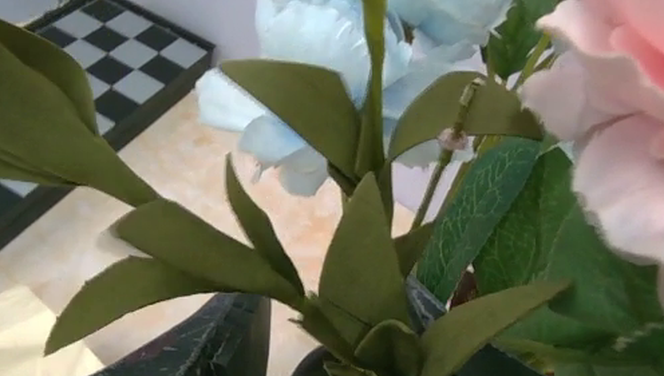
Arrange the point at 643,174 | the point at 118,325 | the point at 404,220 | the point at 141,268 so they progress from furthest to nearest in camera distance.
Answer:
the point at 404,220, the point at 118,325, the point at 141,268, the point at 643,174

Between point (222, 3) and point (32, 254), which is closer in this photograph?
point (32, 254)

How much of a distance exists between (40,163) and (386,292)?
75 mm

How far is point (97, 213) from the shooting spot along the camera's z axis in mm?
511

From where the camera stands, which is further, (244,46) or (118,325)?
(244,46)

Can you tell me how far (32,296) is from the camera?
35.4 centimetres

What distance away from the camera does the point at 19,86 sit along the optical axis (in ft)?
0.366

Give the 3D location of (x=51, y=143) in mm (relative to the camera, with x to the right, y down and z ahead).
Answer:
(-56, -9, 117)

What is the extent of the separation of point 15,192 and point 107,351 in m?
0.149

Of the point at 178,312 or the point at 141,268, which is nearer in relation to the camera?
the point at 141,268

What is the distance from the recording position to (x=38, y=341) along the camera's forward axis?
34.1 centimetres

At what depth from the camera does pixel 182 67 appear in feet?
1.973

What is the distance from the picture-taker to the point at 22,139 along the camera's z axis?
4.48 inches

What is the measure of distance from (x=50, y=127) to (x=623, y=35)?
0.108 metres

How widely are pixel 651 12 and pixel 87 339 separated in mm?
440

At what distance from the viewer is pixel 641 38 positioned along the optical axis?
3.74 inches

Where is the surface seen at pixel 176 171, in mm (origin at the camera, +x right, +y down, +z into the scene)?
(-150, -15, 559)

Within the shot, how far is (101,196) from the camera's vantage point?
0.522 metres

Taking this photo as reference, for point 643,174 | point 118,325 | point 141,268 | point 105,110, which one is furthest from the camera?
point 105,110

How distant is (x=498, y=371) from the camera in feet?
0.272

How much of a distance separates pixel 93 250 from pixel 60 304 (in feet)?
0.177

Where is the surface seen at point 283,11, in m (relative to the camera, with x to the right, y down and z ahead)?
(-0.013, -0.049, 0.161)

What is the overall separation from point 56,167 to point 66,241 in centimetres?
40.7
